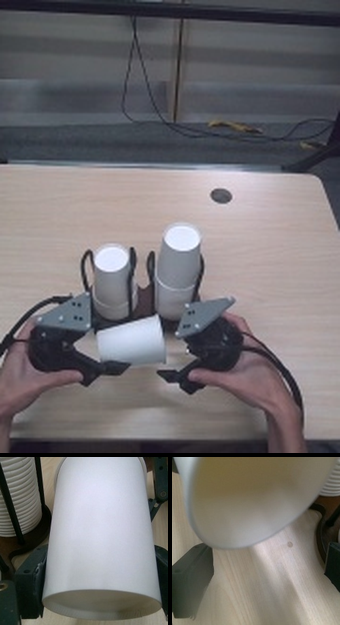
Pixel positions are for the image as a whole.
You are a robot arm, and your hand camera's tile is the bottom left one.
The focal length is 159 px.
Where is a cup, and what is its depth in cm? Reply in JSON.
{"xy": [101, 536], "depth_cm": 6.3}
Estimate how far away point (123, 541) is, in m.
0.063
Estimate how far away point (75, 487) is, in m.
0.075
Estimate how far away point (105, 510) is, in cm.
6.7
